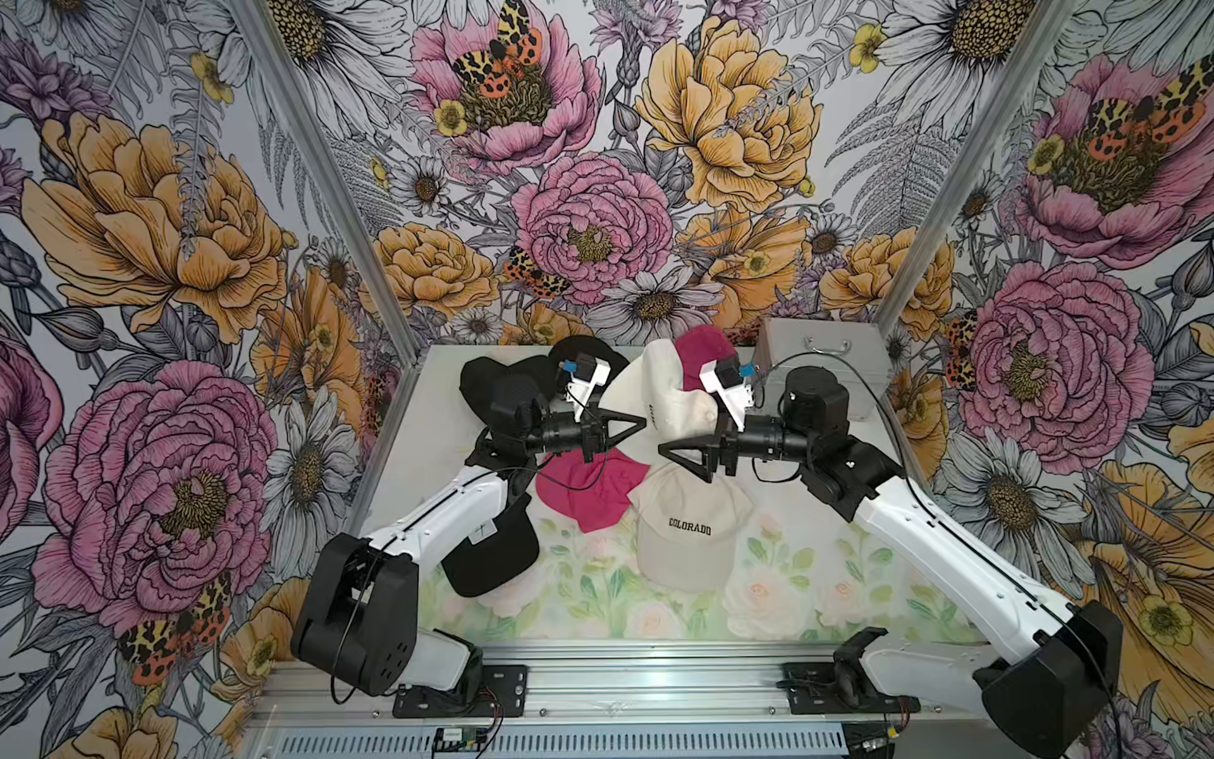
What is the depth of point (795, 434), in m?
0.60
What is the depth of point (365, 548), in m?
0.46
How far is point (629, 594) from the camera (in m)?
0.86
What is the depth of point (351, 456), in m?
1.00
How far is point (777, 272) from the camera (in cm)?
109.6
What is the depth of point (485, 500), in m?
0.58
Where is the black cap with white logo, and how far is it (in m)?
(499, 549), 0.886 m
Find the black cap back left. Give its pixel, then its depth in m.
(477, 378), 1.123 m
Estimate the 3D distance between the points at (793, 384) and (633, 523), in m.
0.49
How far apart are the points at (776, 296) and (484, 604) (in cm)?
91.3
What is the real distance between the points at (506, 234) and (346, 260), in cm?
33.4
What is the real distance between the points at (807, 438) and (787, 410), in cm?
4.0
